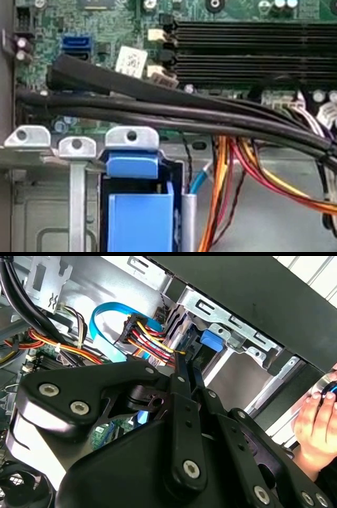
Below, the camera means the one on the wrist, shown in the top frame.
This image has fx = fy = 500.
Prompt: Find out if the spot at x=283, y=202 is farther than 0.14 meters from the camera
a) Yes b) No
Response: a) Yes

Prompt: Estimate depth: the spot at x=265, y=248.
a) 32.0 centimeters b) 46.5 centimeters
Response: a) 32.0 centimeters

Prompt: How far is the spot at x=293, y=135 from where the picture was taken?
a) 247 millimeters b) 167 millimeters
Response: a) 247 millimeters

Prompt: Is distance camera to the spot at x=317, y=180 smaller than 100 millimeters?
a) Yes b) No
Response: b) No

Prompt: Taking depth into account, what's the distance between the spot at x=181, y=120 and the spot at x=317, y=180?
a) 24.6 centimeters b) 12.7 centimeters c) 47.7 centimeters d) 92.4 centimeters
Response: b) 12.7 centimeters

